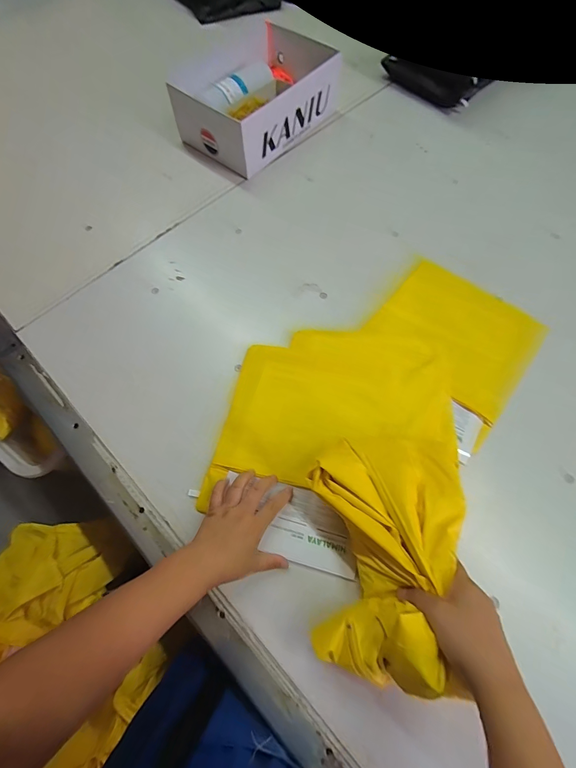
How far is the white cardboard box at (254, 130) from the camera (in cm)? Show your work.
Edges: (189, 147), (331, 46)
Real size ≈ 41.4 cm
Apparent size = √((331 - 189)² + (147 - 46)²) = 174 px
Focal length ≈ 340 px
Distance = focal length × real size / apparent size = 340 × 41.4 / 174 = 80.9 cm
